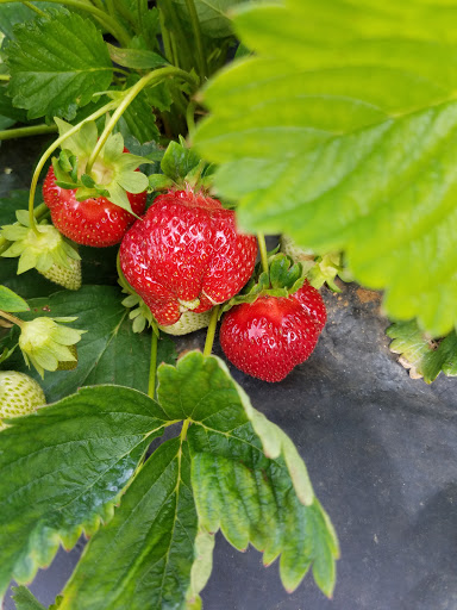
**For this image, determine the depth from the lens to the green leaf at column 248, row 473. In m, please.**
~0.270 m

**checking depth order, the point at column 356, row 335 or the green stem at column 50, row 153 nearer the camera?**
the green stem at column 50, row 153

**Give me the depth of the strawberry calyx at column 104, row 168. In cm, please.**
~28.6 cm

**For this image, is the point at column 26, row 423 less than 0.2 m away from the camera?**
no

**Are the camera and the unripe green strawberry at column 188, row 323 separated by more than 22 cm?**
yes

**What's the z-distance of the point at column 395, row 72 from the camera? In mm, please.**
~198 mm

